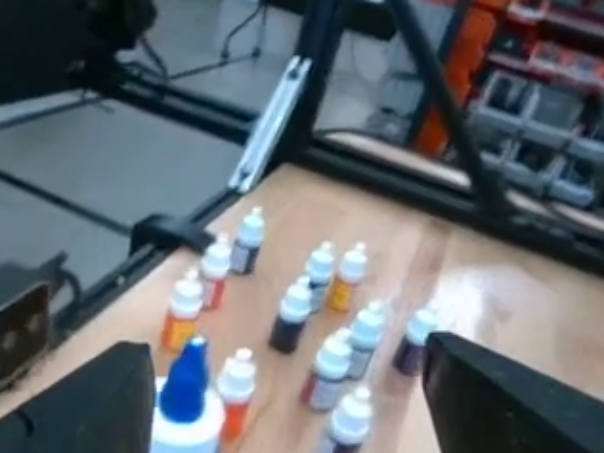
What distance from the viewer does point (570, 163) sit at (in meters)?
2.198

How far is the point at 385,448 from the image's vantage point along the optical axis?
0.328 meters

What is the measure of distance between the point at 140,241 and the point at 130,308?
0.095 meters

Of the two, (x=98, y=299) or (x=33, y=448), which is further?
(x=98, y=299)

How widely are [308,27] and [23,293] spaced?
1.408 ft

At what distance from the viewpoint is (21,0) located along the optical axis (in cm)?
259.3

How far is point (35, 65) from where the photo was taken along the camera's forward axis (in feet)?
9.306

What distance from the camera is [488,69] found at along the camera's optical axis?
2.302m

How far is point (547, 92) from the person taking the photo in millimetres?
2175

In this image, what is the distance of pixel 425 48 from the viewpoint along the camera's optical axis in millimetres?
595

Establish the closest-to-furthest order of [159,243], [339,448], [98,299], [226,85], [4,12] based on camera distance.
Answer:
[339,448]
[98,299]
[159,243]
[4,12]
[226,85]

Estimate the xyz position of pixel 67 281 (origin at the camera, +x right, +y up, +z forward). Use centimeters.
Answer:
(-14.2, -3.3, 36.0)

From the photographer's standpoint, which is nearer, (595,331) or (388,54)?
(595,331)

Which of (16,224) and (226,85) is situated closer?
(16,224)

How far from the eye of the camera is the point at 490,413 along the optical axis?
0.086 m

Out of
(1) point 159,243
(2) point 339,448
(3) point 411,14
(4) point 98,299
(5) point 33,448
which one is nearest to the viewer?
(5) point 33,448

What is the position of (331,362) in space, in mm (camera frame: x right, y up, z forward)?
(15, -72, 327)

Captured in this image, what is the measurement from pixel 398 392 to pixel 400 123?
2.470m

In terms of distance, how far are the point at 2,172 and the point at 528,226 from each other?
211.0 cm

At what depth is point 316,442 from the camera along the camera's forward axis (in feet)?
1.040

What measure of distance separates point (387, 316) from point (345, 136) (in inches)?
14.07

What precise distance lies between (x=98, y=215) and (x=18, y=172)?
1.346 feet

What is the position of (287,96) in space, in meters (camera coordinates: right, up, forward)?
(-0.016, 0.126, 0.611)
